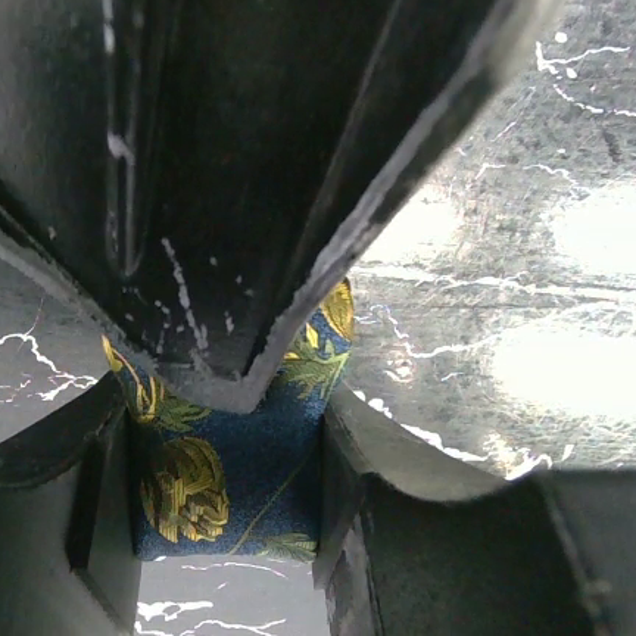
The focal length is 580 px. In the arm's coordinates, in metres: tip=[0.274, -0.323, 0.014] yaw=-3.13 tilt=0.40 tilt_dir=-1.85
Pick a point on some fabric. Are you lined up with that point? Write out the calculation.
Fabric: at (227, 482)
Where the gripper would land: (230, 362)
Gap right in the picture ~ -0.006 m
Gap up in the picture ~ 0.008 m, ignoring height (the point only appears below the landing spot because of the viewpoint)
Picture right, in the arm's axes = (cos(yaw), sin(yaw)) = (cos(-3.13), sin(-3.13)) = (-1.000, -0.012)
Picture up, in the arm's axes = (-sin(yaw), cos(yaw)) = (0.012, -1.000)
Move = gap right * picture right + gap up * picture up = -0.006 * (-1.000, -0.012) + 0.008 * (0.012, -1.000) = (0.006, -0.008) m
New position = tip + move = (0.274, -0.323) + (0.006, -0.008) = (0.280, -0.331) m
Distance to move = sqrt(0.006**2 + (-0.008)**2) = 0.010 m
Lined up (within 0.02 m)? 0.010 < 0.02, so yes
